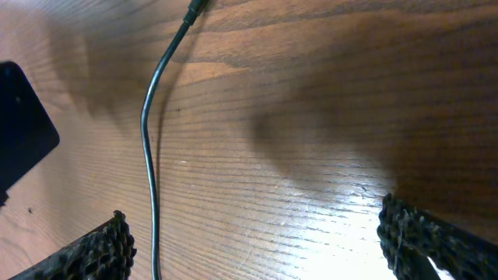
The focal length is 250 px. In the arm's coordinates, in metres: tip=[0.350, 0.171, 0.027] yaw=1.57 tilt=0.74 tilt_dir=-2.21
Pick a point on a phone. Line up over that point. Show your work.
Phone: pixel (28, 132)
Going straight down, the gripper lands at: (293, 207)
Gap right in the picture ≈ -0.197 m
Gap up in the picture ≈ 0.036 m
Picture right, in the arm's axes = (cos(yaw), sin(yaw)) = (cos(1.57), sin(1.57)) = (0.001, 1.000)
Picture up, in the arm's axes = (-sin(yaw), cos(yaw)) = (-1.000, 0.001)
Move = gap right × picture right + gap up × picture up = -0.197 × (0.001, 1.000) + 0.036 × (-1.000, 0.001) = (-0.036, -0.197) m
New position = tip + move = (0.350, 0.171) + (-0.036, -0.197) = (0.314, -0.026) m
Distance to move = √((-0.036)² + (-0.197)²) = 0.200 m
Lined up already (within 0.02 m)? 0.200 ≥ 0.02, so no
